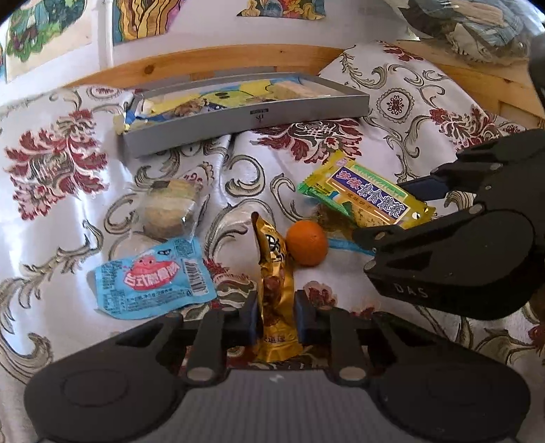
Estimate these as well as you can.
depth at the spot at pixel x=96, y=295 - 153 mm
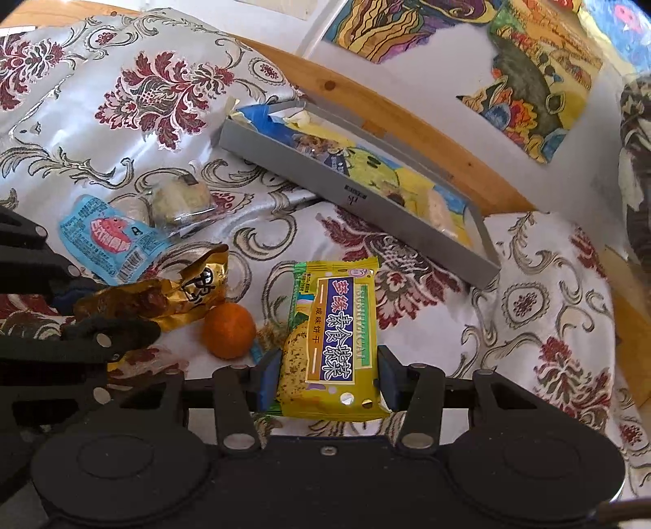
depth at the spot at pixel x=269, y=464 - 49 mm
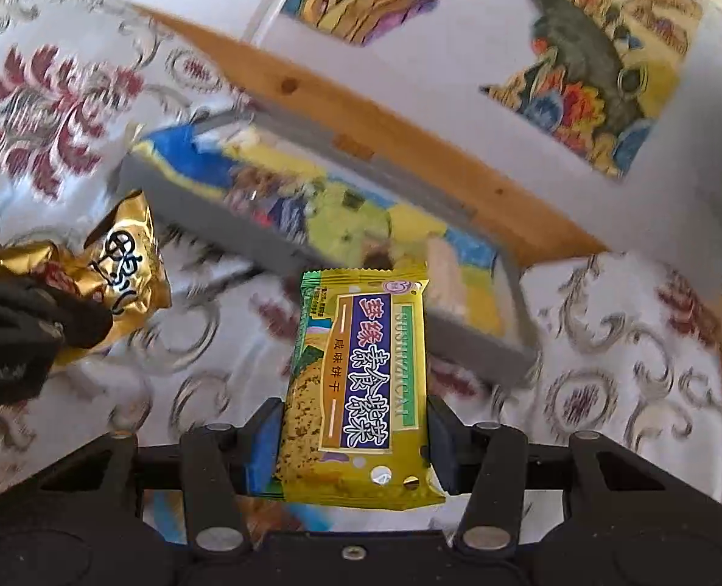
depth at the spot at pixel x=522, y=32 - 516 mm
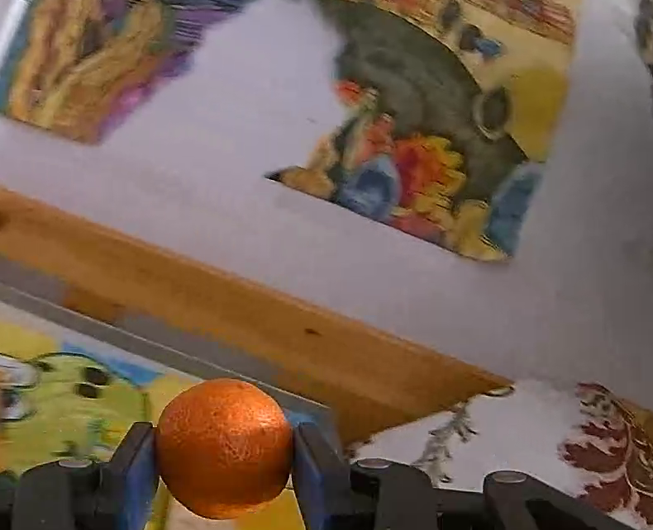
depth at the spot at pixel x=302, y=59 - 557 mm
